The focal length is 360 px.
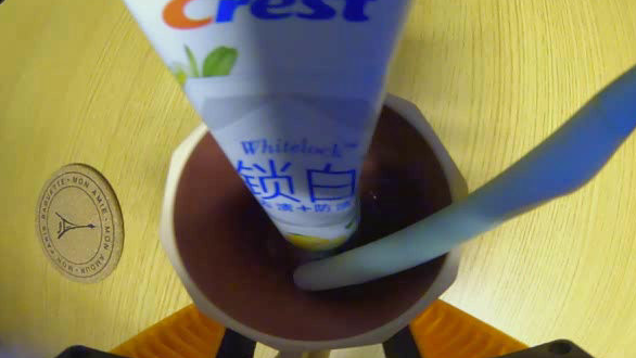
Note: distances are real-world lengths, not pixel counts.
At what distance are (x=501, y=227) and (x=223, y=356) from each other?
0.146 metres

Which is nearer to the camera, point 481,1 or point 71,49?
point 481,1

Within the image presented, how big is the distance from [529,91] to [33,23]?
1.423 ft

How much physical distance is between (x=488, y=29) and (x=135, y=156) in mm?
235

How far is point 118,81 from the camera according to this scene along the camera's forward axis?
0.204m

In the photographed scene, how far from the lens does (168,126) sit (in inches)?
7.65

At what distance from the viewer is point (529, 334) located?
0.154 meters

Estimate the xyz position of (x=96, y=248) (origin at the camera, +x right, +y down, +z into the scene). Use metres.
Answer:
(-0.144, 0.059, 0.193)

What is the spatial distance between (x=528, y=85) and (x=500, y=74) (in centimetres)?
1.8

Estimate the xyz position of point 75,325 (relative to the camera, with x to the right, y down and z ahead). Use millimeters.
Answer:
(-177, 135, 192)

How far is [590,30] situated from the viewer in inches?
6.33

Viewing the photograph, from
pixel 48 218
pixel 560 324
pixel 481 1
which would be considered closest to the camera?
pixel 560 324

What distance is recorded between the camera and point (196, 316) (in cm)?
11.1

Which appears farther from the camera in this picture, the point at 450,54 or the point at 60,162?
the point at 60,162

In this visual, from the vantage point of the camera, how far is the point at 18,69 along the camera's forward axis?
0.736 ft

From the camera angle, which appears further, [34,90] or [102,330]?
[34,90]

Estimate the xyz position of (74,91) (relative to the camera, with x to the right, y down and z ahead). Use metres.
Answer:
(-0.185, -0.067, 0.209)

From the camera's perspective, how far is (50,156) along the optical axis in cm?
20.6

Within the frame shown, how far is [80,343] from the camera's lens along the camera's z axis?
191mm

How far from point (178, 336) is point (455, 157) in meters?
0.154

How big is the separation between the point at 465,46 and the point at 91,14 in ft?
0.951

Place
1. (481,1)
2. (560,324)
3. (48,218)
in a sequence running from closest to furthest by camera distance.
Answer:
1. (560,324)
2. (481,1)
3. (48,218)

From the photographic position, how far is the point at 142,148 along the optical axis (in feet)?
0.641
